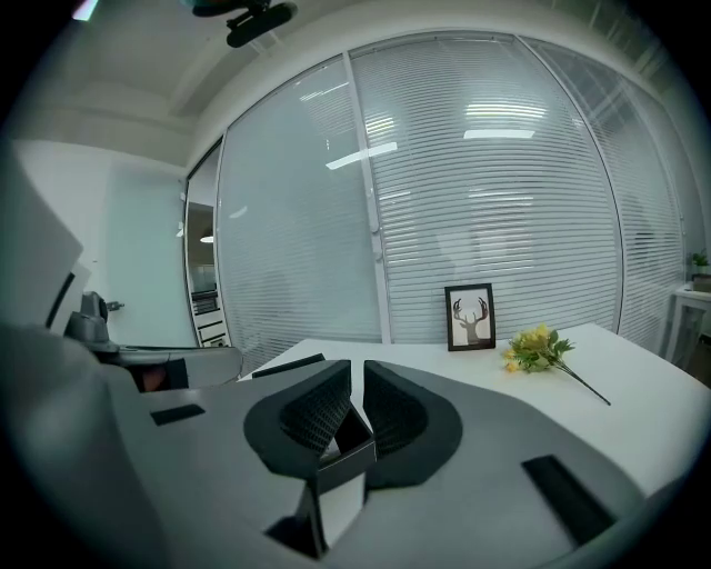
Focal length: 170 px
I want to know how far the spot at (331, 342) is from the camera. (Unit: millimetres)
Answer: ~683 mm
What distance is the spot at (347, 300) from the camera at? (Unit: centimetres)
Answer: ~66.9 cm
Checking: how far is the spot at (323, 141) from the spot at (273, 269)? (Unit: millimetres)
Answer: ~668 mm
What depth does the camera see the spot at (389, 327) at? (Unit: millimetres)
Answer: ~601 mm
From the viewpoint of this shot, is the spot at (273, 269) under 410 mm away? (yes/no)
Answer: no
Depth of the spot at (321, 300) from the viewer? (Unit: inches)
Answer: ~28.1 in
